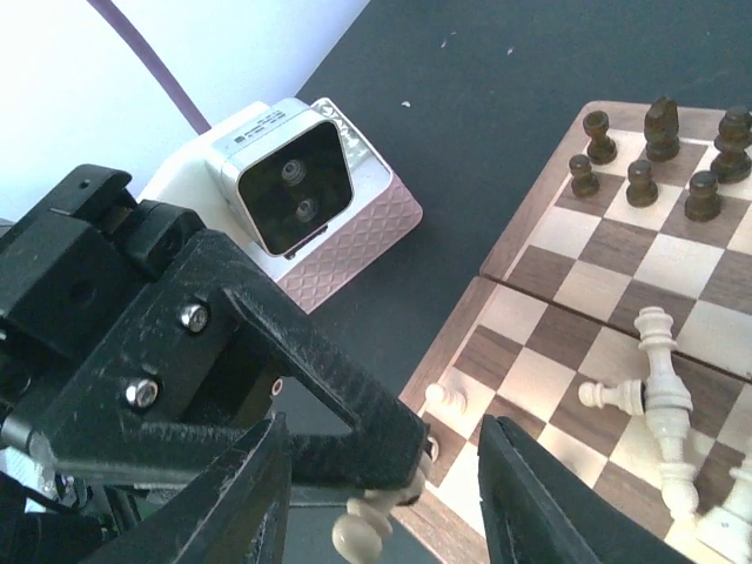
The board near (602, 257) has a depth from the camera of 25 centimetres.
The distance separating the pawn near (640, 190) from the fingertips is 23 centimetres.
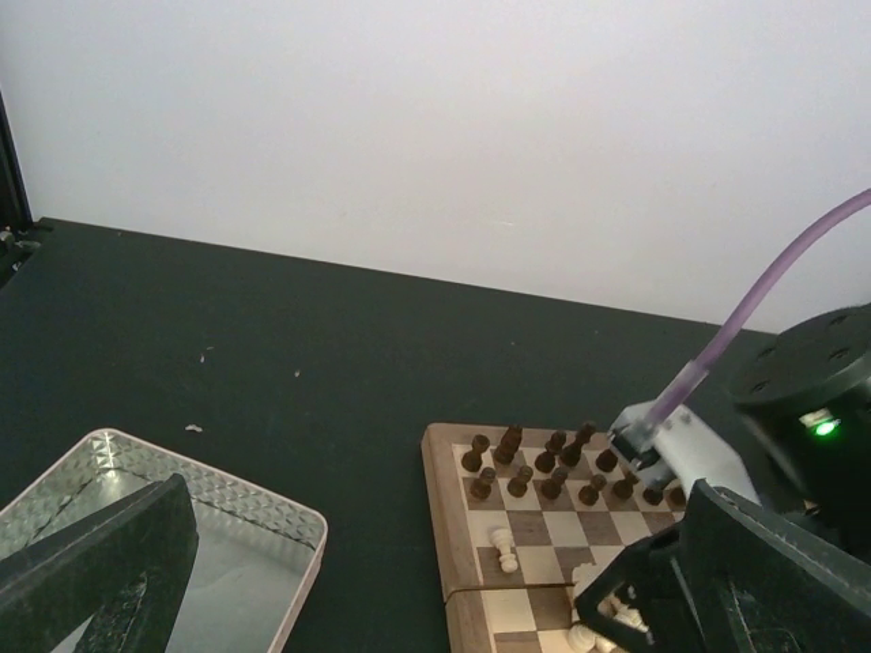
The silver tray near (261, 540) has a depth from the camera of 37 centimetres.
The distance separating the board near (500, 612) from the fingertips is 30 centimetres.
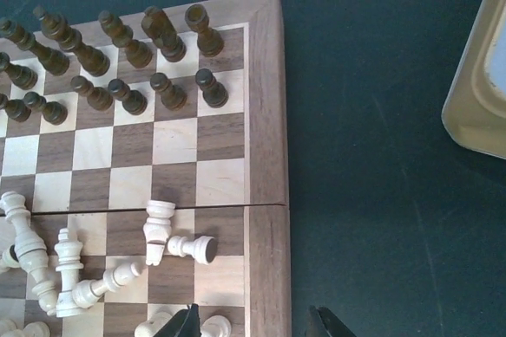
The board near (87, 173) has a depth from the camera of 23 centimetres.
The distance separating the pawn near (54, 113) from the fingertips is 22 centimetres.
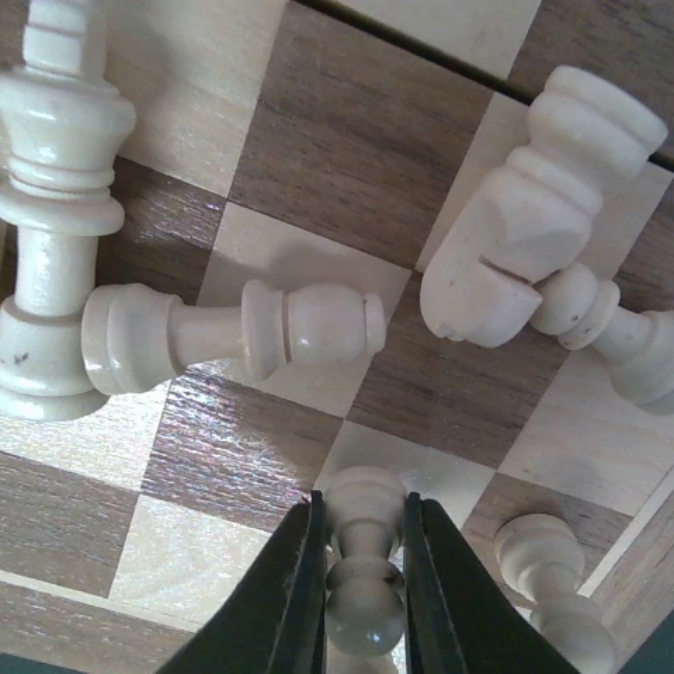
The pawn near (664, 357) has a depth from the camera of 8 centimetres.
